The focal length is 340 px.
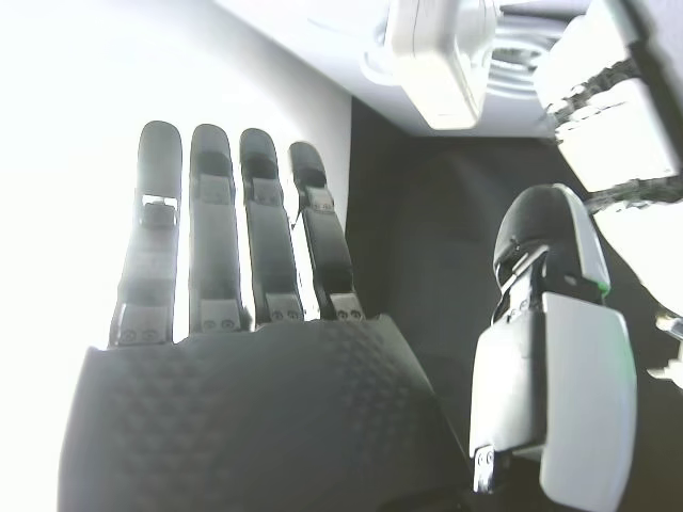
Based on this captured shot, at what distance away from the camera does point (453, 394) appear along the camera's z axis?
794mm

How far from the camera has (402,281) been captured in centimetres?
77.3

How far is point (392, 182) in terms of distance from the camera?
746 mm

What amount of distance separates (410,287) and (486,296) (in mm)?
166

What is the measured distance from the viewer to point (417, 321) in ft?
2.546

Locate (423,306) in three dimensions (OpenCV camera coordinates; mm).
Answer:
(178, 93, 770)

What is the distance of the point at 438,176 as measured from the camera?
2.428 feet

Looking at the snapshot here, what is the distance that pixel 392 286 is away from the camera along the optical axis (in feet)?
2.553

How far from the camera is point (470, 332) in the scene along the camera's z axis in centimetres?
75.9

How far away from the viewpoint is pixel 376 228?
30.08 inches

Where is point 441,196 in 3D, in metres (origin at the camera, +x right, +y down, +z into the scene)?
(0.212, -0.152, 0.743)

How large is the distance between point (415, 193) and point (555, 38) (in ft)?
1.617

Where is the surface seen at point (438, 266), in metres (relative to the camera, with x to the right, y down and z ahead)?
(0.208, 0.001, 0.756)

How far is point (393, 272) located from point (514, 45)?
550 millimetres

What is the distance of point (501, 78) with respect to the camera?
0.967 ft
